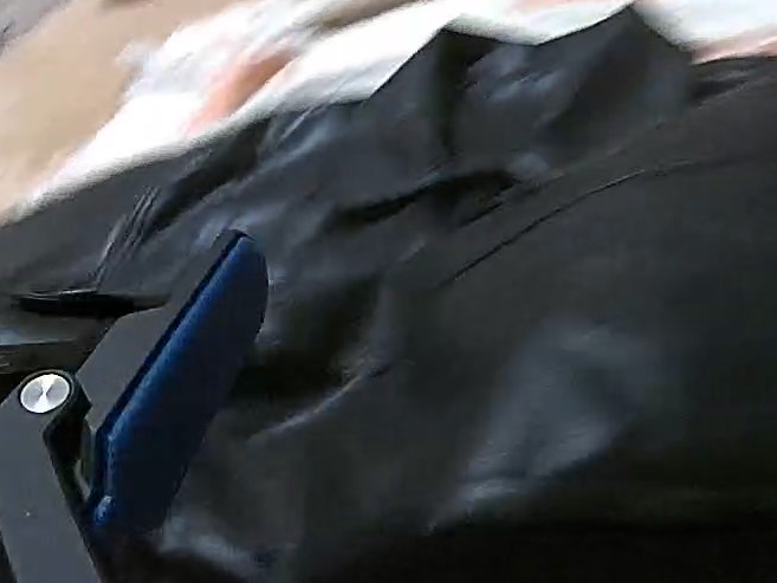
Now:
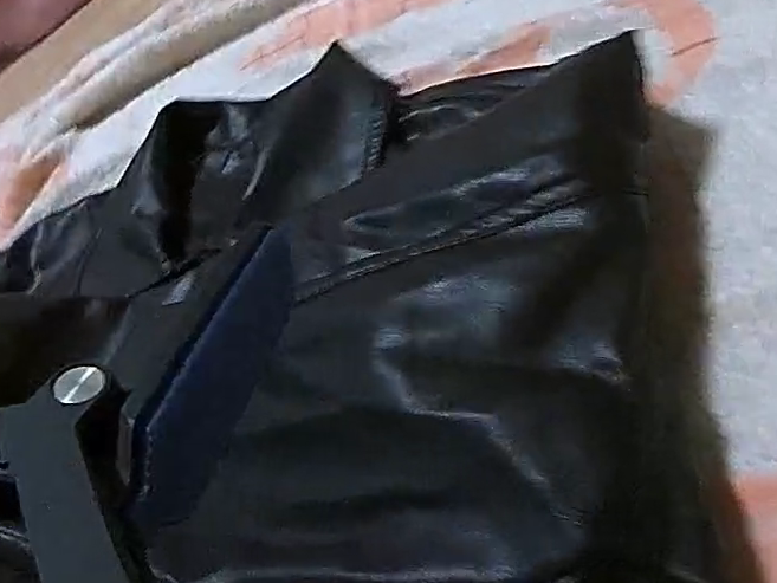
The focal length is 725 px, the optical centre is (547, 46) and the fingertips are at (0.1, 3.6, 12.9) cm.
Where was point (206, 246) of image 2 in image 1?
[483, 165]
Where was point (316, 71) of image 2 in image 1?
[610, 23]
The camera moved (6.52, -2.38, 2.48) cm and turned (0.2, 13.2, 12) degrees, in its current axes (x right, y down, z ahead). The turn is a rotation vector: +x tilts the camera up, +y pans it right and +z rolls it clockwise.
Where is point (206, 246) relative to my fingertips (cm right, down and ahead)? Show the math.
Same point in image 1: (483, 165)
Lens distortion: too large to triangulate
Depth ≈ 30.4 cm
Right of the camera ≈ -16.0 cm
Down from the camera ≈ 9.4 cm
Offset = (right, down, depth) − fingertips = (-16.0, 9.4, 30.4) − (0.1, 3.6, 12.9) = (-16.1, 5.8, 17.5) cm
Would the fingertips close on that exact spot? no
